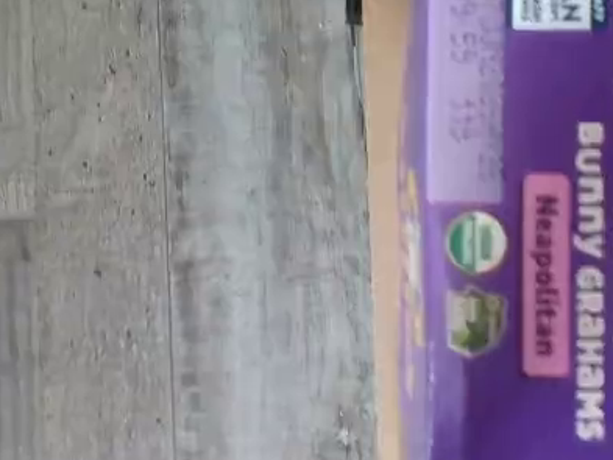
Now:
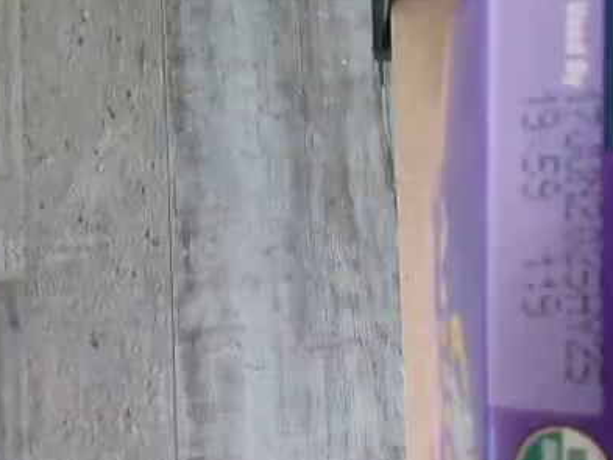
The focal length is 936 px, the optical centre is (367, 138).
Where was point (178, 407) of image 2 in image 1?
[173, 330]
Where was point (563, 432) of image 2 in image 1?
[477, 215]
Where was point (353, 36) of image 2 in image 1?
[328, 3]
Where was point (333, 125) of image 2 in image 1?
[310, 81]
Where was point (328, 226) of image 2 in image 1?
[306, 170]
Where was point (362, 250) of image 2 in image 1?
[336, 192]
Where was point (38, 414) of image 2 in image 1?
[47, 336]
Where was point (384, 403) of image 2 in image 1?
[355, 325]
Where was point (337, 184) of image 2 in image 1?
[314, 134]
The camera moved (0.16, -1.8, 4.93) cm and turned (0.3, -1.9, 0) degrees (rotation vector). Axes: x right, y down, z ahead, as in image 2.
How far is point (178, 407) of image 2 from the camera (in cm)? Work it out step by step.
In image 1: (173, 330)
Lens distortion: small
With the camera's turn undone = (173, 330) rotated by (-0.3, 1.9, 0) degrees = (205, 334)
Parallax in y = 334 - 407 = -73 px
Pixels from centre = 334 - 138 = 196 px
Depth = (focal length × move down - pixels from centre × move ahead) / parallax = (936 × (-1.8) - 196 × 4.93) / (-73) = (-1684.8 - 966.28) / (-73) = -2651.08 / (-73) = 36.3 cm
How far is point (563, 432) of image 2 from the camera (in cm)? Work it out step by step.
In image 1: (477, 215)
Lens distortion: small
With the camera's turn undone = (477, 215) rotated by (-0.3, 1.9, 0) degrees = (509, 220)
Parallax in y = 220 - 432 = -212 px
Pixels from centre = 220 - 138 = 82 px
Depth = (focal length × move down - pixels from centre × move ahead) / parallax = (936 × (-1.8) - 82 × 4.93) / (-212) = (-1684.8 - 404.26) / (-212) = -2089.06 / (-212) = 9.9 cm
